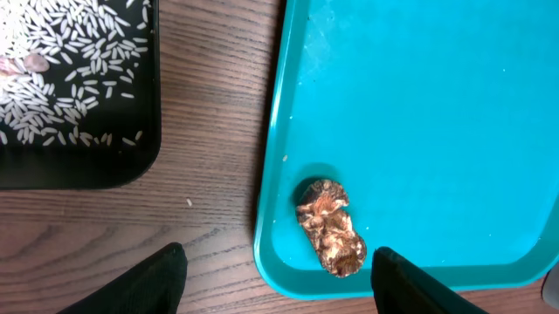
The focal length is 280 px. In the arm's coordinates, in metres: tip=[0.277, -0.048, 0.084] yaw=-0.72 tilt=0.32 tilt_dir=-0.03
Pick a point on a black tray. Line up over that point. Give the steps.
Black tray: pixel (57, 166)
Spot straight below the gripper: (242, 175)
Error right in the picture ≈ -0.095 m
Error up in the picture ≈ 0.016 m
Picture right, in the arm's axes = (cos(yaw), sin(yaw)) = (cos(-0.72), sin(-0.72)) = (0.752, -0.659)
Picture up, in the arm's axes = (-sin(yaw), cos(yaw)) = (0.659, 0.752)
Move = error right * picture right + error up * picture up = -0.095 * (0.752, -0.659) + 0.016 * (0.659, 0.752) = (-0.061, 0.075) m
New position = tip + move = (0.277, -0.048) + (-0.061, 0.075) = (0.216, 0.027) m
Distance to move = sqrt((-0.061)^2 + 0.075^2) = 0.097 m
Already lined up (within 0.02 m)? 0.097 >= 0.02, so no
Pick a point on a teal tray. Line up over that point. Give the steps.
Teal tray: pixel (414, 117)
Spot straight below the gripper: (242, 175)
Error right in the picture ≈ 0.124 m
Error up in the picture ≈ 0.037 m
Picture right, in the arm's axes = (cos(yaw), sin(yaw)) = (cos(-0.72), sin(-0.72)) = (0.752, -0.659)
Picture up, in the arm's axes = (-sin(yaw), cos(yaw)) = (0.659, 0.752)
Move = error right * picture right + error up * picture up = 0.124 * (0.752, -0.659) + 0.037 * (0.659, 0.752) = (0.118, -0.054) m
New position = tip + move = (0.277, -0.048) + (0.118, -0.054) = (0.395, -0.102) m
Distance to move = sqrt(0.118^2 + (-0.054)^2) = 0.130 m
Already lined up (within 0.02 m)? 0.130 >= 0.02, so no
